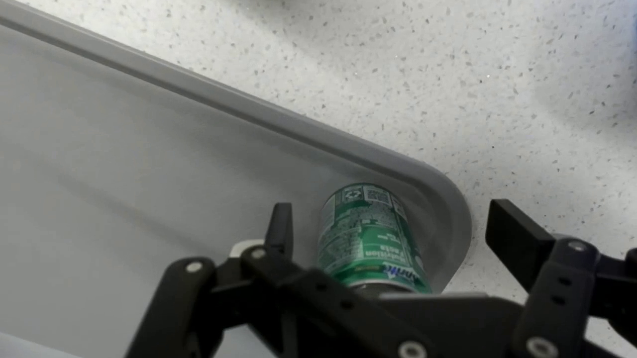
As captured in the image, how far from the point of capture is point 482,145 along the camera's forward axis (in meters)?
0.229

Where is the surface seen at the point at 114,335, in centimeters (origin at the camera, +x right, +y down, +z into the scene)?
(-17.7, 13.7, 31.0)

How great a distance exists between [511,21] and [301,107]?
0.417ft

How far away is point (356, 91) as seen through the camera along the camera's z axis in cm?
22.0

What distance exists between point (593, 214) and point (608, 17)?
0.124 m

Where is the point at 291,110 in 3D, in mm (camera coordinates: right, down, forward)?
(-19, -40, 227)

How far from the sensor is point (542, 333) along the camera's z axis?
7.2cm

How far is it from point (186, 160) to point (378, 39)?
0.473 ft

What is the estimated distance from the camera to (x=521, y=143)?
22.7cm

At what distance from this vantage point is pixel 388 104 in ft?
0.729

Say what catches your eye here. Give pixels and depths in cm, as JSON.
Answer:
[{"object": "green can", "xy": [368, 244], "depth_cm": 16.7}]

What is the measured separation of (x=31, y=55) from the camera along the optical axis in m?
0.221

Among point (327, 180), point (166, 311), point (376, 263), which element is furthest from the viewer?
point (327, 180)

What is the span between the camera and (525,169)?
23.3 centimetres

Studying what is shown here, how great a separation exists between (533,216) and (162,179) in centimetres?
25.3

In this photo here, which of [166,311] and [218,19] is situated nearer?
[166,311]

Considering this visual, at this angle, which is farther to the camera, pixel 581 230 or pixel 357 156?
pixel 581 230

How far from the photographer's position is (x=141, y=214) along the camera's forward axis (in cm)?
26.1
